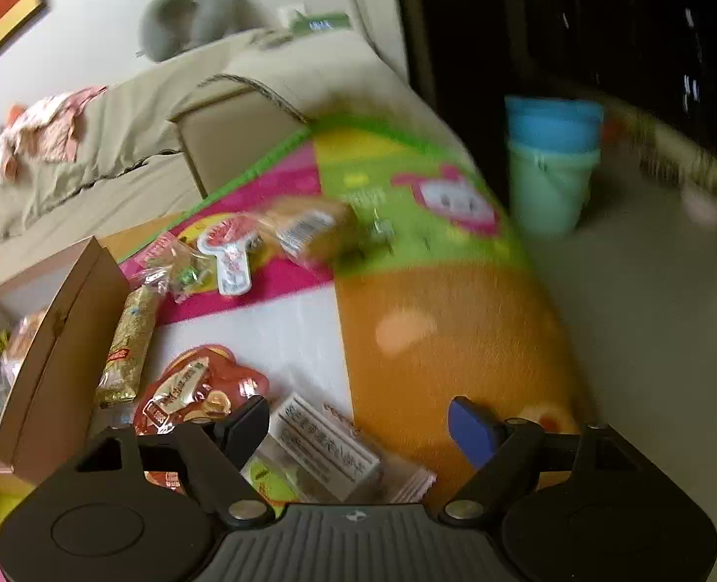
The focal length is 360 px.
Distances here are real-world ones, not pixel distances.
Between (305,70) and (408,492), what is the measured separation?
372 mm

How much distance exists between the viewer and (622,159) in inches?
57.87

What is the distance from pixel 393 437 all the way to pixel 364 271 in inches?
4.72

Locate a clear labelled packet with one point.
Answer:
(324,448)

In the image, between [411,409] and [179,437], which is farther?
[411,409]

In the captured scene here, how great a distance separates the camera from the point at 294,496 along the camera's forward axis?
14.4 cm

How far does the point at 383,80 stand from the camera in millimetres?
326

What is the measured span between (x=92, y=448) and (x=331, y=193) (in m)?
0.31

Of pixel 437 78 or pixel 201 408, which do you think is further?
pixel 437 78

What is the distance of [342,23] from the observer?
29.46 inches

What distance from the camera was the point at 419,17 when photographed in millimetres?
543

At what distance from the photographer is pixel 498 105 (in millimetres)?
858

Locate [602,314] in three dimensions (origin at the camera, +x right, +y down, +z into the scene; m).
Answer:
(0.658, 0.053, 0.837)

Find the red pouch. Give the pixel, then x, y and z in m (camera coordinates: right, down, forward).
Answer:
(188, 391), at (-0.089, 0.052, 0.173)

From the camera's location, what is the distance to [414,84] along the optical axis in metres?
0.65

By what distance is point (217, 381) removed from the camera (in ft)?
0.59

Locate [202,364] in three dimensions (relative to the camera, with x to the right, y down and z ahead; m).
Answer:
(-0.087, 0.040, 0.189)

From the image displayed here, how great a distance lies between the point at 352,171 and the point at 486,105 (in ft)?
2.14

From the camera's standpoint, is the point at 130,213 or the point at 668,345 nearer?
the point at 130,213
